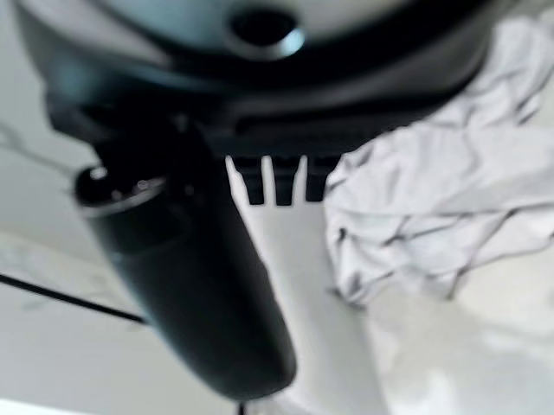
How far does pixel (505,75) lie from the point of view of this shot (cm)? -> roughly 34.0 cm
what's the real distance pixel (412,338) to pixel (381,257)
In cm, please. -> roughly 10.7 cm
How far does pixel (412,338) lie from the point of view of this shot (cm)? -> roughly 32.2 cm
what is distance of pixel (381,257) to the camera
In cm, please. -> roughly 37.5 cm
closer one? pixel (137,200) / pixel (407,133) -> pixel (137,200)
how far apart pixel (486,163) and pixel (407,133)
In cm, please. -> roughly 12.2 cm
